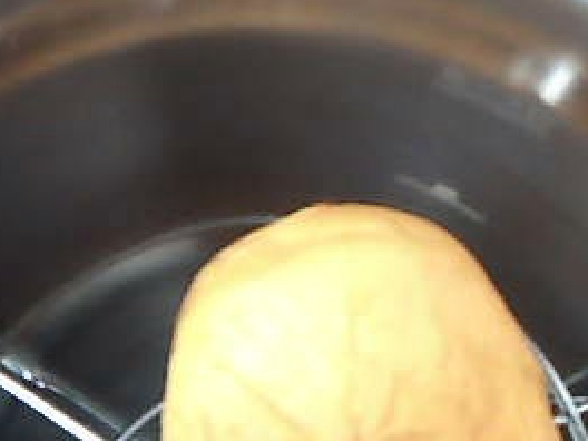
**Question:** checking depth order, point (268, 266) or point (38, 148) nearer the camera? Use a full sentence.
**Answer:** Measured from the camera, the closer of point (268, 266) and point (38, 148) is point (268, 266).

**Question:** Estimate depth: point (308, 257). (Unit: cm) Use a full sentence.
**Answer:** The camera depth at point (308, 257) is 10.7 cm.

**Question:** What's the depth of point (410, 404) in this frame in cm? Use a full sentence.
**Answer:** Looking through the camera, point (410, 404) is about 10.1 cm away.

**Question:** What's the camera depth reading for point (297, 422) in cm? Use a full sentence.
**Answer:** The photo places point (297, 422) at a depth of 9.9 cm.

**Question:** the depth at point (239, 410) in cm? Use a full sentence.
**Answer:** Point (239, 410) appears at a camera distance of 10.0 cm.

